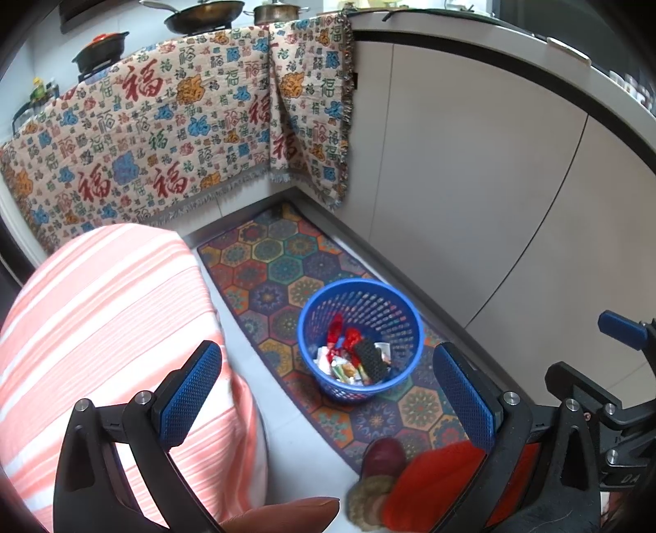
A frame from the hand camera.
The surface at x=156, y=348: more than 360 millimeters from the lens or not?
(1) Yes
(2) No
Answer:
(2)
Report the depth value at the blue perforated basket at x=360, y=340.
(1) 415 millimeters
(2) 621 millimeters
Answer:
(2)
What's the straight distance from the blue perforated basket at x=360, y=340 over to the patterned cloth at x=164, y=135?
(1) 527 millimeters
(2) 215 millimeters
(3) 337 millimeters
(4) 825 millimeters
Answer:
(4)
